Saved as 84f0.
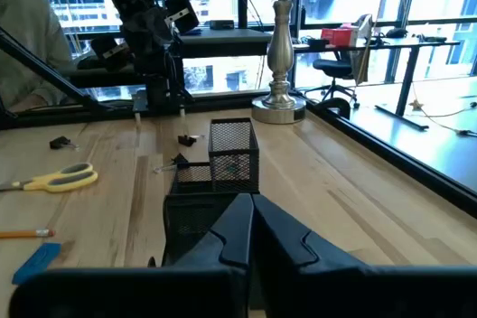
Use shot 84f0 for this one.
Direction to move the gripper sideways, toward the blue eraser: left.
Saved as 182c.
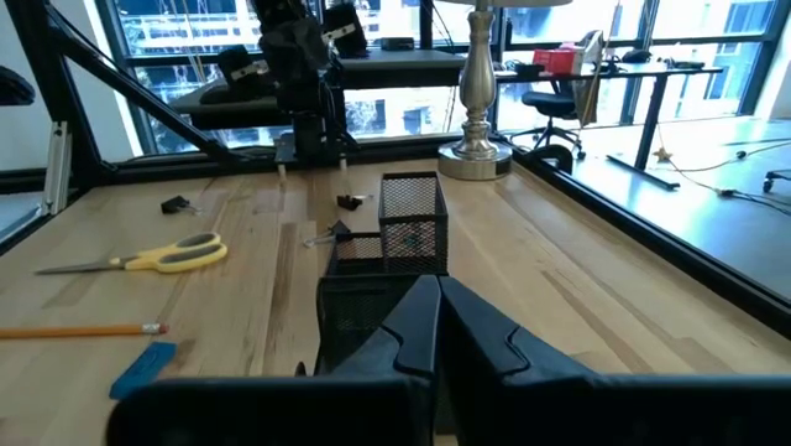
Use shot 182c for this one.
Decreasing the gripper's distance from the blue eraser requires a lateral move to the left.
